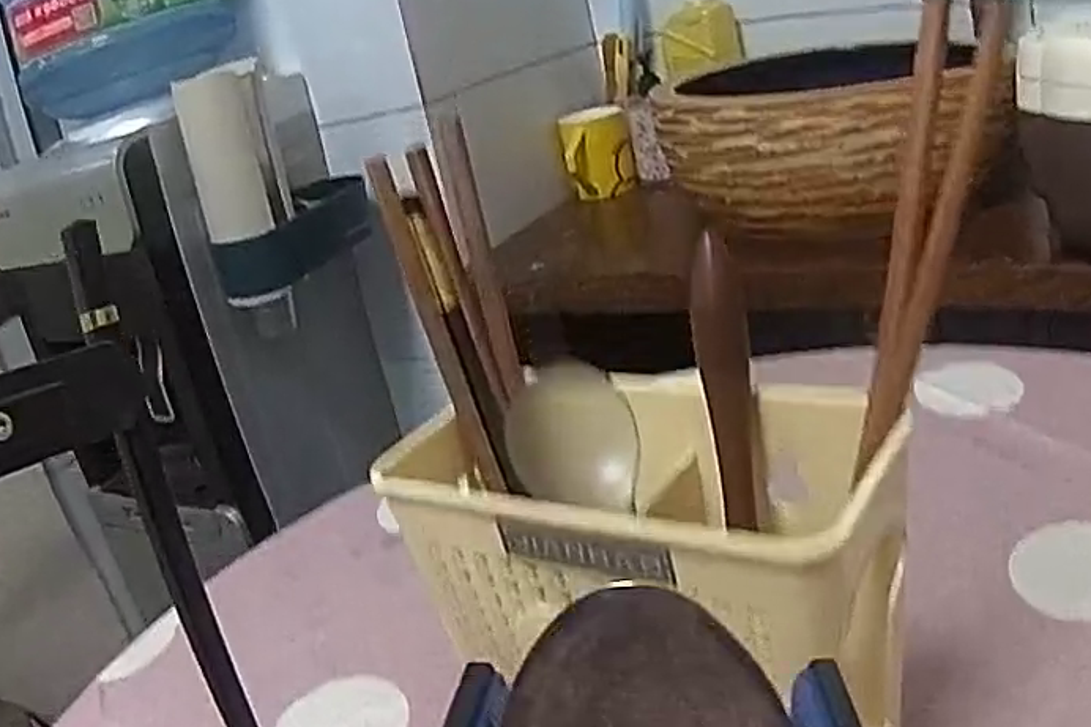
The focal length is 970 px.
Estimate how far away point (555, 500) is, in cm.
32.2
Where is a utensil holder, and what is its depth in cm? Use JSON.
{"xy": [812, 589], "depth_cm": 21.3}
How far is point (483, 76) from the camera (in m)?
1.064
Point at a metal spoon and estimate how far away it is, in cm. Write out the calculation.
Location: (568, 425)
Endpoints: (505, 426), (638, 441)
Apparent size = sqrt((638 - 505)**2 + (441 - 426)**2) = 134 px
Actual size ~ 4.5 cm
Distance from the camera = focal length * actual size / apparent size = 970 * 4.5 / 134 = 32.6 cm
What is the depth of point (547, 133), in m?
1.186
